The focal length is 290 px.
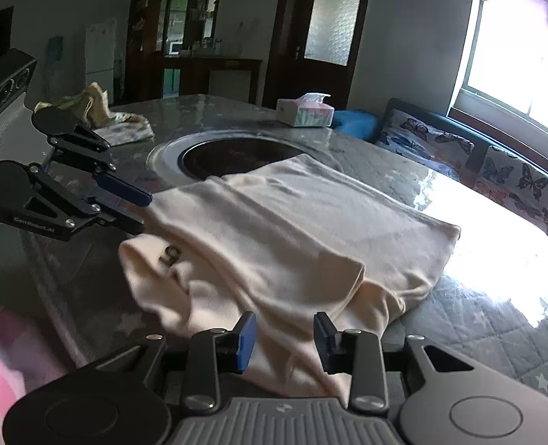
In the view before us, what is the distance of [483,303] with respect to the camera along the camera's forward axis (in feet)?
0.766

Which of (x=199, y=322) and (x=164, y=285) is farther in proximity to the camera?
(x=164, y=285)

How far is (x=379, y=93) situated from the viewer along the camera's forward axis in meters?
1.909

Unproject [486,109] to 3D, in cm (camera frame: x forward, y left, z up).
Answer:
(183.7, -180.7, 103.1)

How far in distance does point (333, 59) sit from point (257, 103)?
0.859 meters

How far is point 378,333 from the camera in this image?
176 millimetres

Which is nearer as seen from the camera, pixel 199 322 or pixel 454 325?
pixel 199 322

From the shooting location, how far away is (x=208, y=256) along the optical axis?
0.219m

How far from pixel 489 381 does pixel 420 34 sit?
2255 millimetres

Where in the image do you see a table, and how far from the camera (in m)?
(477, 329), 0.203 m

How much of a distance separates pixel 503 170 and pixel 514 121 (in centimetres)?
92.1

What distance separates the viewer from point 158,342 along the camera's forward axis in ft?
0.259

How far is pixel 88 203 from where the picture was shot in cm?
19.1

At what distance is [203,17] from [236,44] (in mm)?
927

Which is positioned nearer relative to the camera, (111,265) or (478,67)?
(111,265)

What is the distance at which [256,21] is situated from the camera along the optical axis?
7.513ft

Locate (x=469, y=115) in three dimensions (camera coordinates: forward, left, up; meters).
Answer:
(1.766, -1.514, 0.889)

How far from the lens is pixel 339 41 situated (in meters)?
2.229

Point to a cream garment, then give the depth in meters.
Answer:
(284, 228), 0.264 meters
